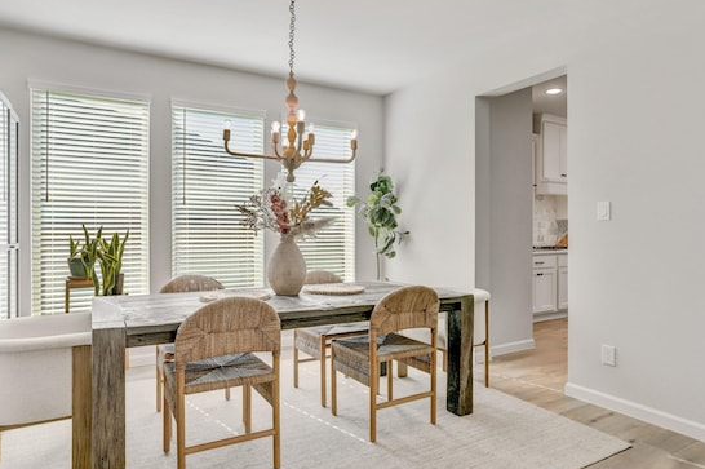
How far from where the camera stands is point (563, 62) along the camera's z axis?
3339 millimetres

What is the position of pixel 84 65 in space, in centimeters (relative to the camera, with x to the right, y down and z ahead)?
(-216, -137, 368)

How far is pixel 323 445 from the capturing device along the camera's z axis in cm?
243

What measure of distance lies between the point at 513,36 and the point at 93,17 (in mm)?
3103

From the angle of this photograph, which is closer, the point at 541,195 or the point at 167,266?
the point at 167,266

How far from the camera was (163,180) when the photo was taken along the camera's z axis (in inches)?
159

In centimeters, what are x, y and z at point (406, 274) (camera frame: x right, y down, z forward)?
(57, 43, 490)

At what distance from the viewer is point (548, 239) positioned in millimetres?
6627

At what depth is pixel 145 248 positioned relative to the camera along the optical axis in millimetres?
3950

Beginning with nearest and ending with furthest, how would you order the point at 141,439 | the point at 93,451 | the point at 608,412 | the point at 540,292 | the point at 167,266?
the point at 93,451
the point at 141,439
the point at 608,412
the point at 167,266
the point at 540,292

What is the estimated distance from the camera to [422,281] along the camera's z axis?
4.68 m

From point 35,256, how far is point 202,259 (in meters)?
1.28

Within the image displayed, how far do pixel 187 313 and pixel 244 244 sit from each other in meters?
2.28

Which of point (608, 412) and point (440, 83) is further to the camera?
point (440, 83)

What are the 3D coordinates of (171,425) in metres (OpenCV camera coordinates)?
(-0.99, 1.04, 2.47)

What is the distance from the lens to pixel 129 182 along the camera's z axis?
3.89m

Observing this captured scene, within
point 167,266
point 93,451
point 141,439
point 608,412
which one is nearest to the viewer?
point 93,451

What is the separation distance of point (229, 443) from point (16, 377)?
0.89 m

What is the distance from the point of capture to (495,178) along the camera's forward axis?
13.9 feet

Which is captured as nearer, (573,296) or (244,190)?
(573,296)

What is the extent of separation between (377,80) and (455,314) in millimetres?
2777

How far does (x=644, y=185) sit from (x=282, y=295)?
2289 mm

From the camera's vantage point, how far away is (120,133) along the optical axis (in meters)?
3.86
